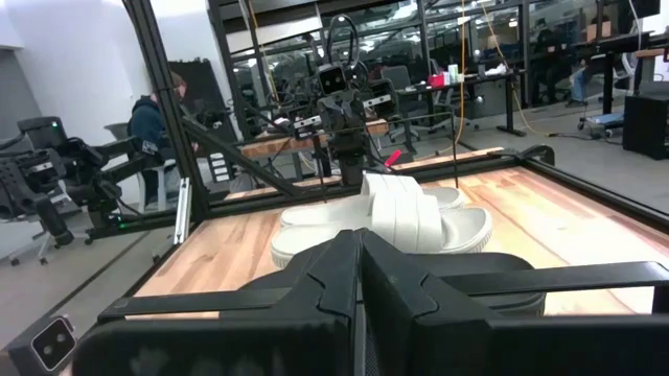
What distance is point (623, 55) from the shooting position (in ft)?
11.906

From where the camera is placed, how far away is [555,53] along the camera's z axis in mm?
4707

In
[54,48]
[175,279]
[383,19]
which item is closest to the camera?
[175,279]

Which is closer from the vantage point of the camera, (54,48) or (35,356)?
(35,356)

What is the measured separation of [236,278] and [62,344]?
211 mm

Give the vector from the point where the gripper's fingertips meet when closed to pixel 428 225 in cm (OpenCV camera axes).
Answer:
(9.5, 2.4, 26.7)

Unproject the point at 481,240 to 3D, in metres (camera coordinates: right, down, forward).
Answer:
(0.160, 0.059, 0.364)

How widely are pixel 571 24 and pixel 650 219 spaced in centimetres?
542.4

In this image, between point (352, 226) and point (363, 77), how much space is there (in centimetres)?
28.4

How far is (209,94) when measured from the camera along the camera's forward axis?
401.7cm

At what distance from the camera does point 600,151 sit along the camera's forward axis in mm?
3265

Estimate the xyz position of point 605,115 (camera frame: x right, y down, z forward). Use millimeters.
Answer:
(3096, -804, 3808)

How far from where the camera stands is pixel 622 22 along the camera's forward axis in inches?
140.58

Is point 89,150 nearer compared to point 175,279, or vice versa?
point 175,279

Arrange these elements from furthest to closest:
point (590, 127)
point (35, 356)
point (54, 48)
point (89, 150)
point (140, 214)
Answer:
1. point (590, 127)
2. point (54, 48)
3. point (140, 214)
4. point (89, 150)
5. point (35, 356)

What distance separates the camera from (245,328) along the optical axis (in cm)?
3.5

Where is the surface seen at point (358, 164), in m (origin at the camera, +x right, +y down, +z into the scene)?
(0.056, -0.049, 0.759)

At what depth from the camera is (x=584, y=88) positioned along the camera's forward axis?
4.605 m

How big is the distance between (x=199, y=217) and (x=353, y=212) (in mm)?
451

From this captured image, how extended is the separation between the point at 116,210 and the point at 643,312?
102.2cm

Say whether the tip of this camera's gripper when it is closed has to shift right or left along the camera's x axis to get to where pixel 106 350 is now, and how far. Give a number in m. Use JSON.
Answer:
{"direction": "left", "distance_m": 0.035}

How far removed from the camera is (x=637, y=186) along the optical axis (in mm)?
2427

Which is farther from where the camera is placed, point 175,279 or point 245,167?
point 245,167

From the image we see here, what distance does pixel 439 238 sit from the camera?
14.55 inches

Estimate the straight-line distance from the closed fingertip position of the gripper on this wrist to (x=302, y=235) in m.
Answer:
0.327

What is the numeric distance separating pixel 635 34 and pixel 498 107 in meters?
1.758

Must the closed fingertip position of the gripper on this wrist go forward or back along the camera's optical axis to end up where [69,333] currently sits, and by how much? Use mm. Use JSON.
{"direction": "forward", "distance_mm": 286}
